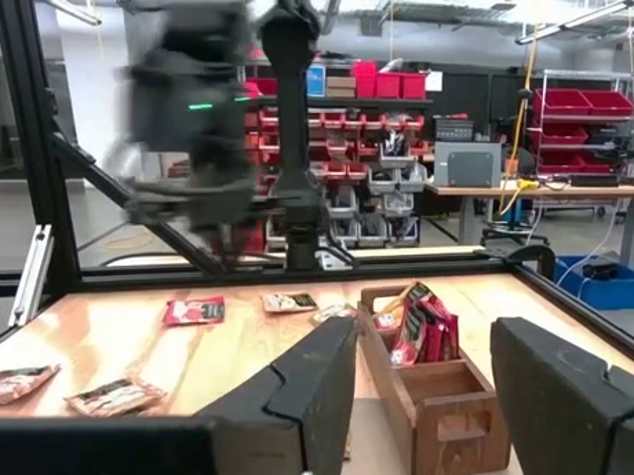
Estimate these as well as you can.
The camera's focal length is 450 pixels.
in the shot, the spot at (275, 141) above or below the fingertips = Above
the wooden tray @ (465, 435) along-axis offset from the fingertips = 16.3 centimetres
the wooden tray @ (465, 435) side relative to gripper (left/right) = Right
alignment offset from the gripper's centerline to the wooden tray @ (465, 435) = 5.3 centimetres right and 18.9 centimetres down
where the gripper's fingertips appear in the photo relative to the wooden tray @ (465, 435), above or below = Above
